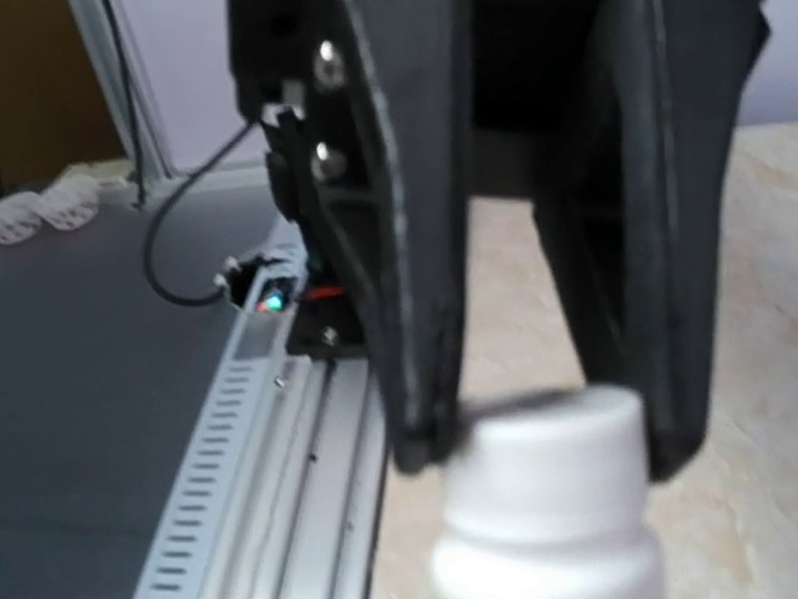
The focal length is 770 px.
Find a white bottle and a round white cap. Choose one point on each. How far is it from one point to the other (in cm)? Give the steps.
White bottle: pixel (548, 542), depth ≈ 8.0 cm
Round white cap: pixel (548, 466), depth ≈ 8.1 cm
Gap in the image plane ≈ 0.8 cm
Depth gap = 8.1 - 8.0 = 0.1 cm
Total distance = √(gap in the image plane² + depth gap²) = √(0.8² + 0.1²) = 0.8 cm
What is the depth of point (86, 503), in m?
0.459
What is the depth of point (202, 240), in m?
0.695
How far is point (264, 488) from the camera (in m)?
0.443
